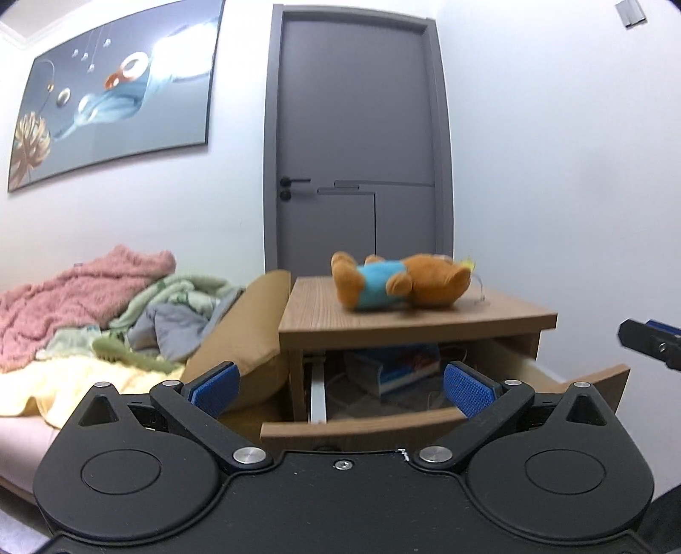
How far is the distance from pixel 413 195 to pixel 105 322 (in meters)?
1.433

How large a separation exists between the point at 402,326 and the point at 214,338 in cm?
26.8

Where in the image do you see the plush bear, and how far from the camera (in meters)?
[400, 287], 0.387 meters

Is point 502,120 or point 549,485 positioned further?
point 502,120

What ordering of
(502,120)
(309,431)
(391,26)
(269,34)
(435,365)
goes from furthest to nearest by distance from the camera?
(391,26) > (269,34) > (502,120) > (435,365) > (309,431)

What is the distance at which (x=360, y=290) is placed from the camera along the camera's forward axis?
0.413 m

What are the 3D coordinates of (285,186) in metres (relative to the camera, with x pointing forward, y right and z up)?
(1.405, -0.278, 0.461)

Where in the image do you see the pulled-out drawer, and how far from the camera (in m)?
[362, 426], 0.221 m

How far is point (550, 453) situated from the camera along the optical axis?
2.06 inches

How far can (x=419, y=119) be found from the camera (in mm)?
1454

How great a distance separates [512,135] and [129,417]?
1264mm

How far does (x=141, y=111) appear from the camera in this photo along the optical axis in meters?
1.130

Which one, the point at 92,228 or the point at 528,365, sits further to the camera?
the point at 92,228

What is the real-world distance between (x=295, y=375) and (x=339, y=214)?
118.4 cm

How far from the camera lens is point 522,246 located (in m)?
1.001

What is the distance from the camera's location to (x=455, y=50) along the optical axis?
1185mm

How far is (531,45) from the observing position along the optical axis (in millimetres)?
708

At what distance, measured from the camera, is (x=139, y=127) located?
3.765 ft

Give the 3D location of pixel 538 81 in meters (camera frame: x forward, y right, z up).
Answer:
(0.745, 0.638, 0.679)
